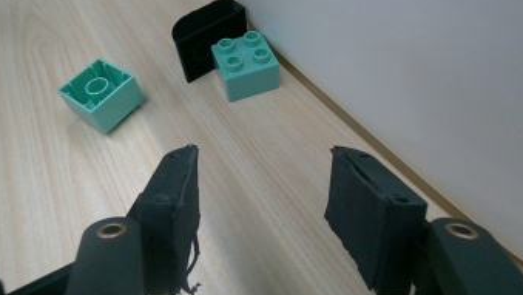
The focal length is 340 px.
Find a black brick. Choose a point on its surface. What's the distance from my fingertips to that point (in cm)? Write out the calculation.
Where the fingertips would meet: pixel (261, 169), depth ≈ 11.2 cm
Black brick: pixel (199, 33), depth ≈ 19.0 cm
Forward = object depth - fingertip depth = 19.0 - 11.2 = 7.8 cm
Right of the fingertips ≈ -2.9 cm
Down from the fingertips ≈ -7.2 cm
Distance = √(forward² + right² + down²) = √(7.8² + (-2.9)² + (-7.2)²) = 11.0 cm
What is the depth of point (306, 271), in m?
0.139
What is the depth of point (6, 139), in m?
0.199
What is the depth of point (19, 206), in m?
0.172
